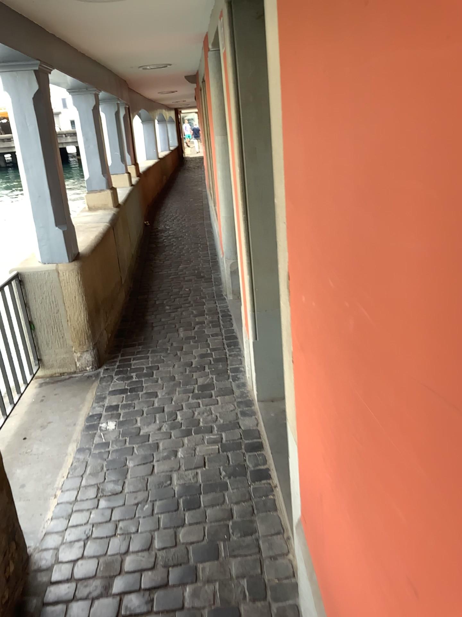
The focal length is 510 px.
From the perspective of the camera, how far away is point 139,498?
7.20 feet

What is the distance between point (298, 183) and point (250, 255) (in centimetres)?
158

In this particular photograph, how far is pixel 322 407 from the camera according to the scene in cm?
105

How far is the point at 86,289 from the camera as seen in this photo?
354cm

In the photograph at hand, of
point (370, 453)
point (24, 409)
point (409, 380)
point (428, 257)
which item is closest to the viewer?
point (428, 257)

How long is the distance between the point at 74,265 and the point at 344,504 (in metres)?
2.74

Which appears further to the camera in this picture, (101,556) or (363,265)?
(101,556)

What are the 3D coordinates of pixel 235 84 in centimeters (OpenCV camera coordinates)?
(3, -99, 234)

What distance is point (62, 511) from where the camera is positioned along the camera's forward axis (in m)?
2.19

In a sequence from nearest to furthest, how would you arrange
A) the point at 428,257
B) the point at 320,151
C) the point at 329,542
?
the point at 428,257, the point at 320,151, the point at 329,542

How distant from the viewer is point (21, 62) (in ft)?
9.39

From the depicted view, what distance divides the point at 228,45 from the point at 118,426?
78.1 inches

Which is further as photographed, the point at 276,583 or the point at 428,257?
the point at 276,583

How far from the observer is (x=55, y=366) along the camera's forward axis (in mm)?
3408

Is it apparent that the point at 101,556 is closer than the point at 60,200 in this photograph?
Yes

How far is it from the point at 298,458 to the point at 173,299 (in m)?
3.38

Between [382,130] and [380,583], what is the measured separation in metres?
0.63

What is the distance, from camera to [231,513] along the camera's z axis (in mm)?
2059

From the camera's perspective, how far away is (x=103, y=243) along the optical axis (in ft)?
13.0

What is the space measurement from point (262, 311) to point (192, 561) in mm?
1300

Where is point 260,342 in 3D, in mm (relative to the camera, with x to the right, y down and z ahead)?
(166, 224, 2844)

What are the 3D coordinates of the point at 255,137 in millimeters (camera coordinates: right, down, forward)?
(111, -723, 2260)

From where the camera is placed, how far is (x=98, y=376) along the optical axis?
3381 mm
